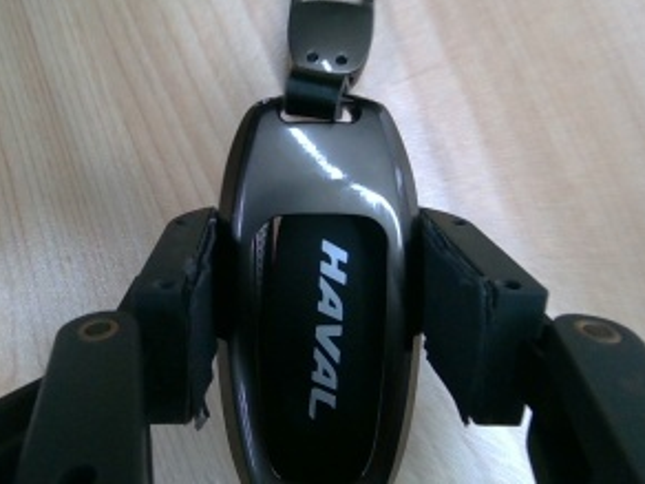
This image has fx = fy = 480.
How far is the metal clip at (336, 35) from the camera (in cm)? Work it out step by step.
Real size ≈ 1.9 cm
Opposite edges: (291, 33), (370, 38)
Size in the image = √((370 − 291)² + (38 − 33)²) = 79 px
Distance from the camera = focal length × real size ÷ size in the image = 480 × 1.9 ÷ 79 = 11.5 cm
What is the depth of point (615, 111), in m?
0.12
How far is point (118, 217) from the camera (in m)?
0.13
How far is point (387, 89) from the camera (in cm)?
12.6
